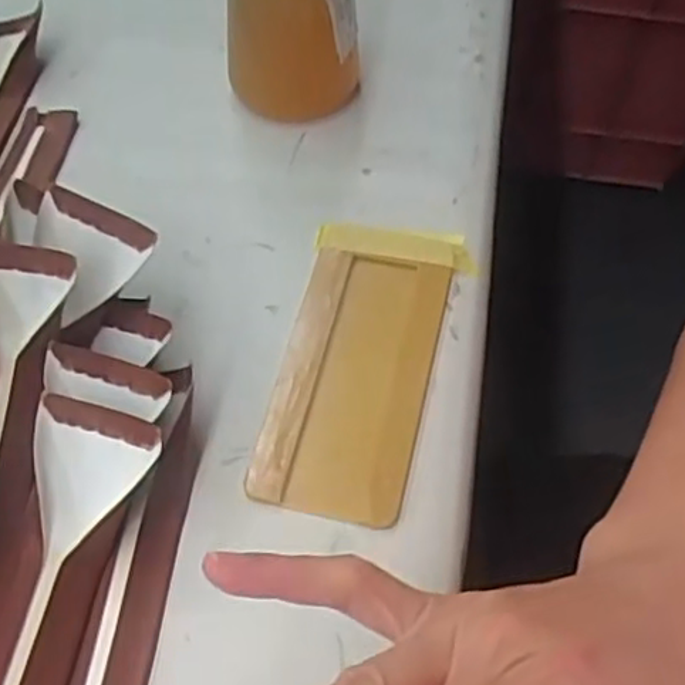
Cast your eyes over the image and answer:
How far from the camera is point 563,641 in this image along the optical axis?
0.702 feet

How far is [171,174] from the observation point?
432 mm

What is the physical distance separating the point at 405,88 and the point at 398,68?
0.68 inches

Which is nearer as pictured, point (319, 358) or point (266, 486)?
point (266, 486)

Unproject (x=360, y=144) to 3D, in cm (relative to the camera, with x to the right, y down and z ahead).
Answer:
(0.9, -9.7, 43.3)

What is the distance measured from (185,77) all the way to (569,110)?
1.011m

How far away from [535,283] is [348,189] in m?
1.189

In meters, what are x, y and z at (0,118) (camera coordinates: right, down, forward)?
(-0.179, -0.117, 0.453)

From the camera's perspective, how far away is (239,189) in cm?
42.0

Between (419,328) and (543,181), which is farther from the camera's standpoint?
(543,181)

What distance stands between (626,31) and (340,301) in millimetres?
1054

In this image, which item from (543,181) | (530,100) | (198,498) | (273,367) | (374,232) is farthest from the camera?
(543,181)

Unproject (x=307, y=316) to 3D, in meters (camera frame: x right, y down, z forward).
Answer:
(-0.015, -0.011, 0.373)

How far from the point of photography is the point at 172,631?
294mm

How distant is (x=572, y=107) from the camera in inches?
53.15

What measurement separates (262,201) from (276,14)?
82 mm

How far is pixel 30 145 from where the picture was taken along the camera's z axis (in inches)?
17.03

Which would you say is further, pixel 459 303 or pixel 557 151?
pixel 557 151

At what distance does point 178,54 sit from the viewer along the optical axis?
47.4 centimetres

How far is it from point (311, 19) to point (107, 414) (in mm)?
209

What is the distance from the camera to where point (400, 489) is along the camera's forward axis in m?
0.327

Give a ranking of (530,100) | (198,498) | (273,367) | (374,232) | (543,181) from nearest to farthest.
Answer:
(198,498) → (273,367) → (374,232) → (530,100) → (543,181)

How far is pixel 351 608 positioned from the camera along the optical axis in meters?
0.240
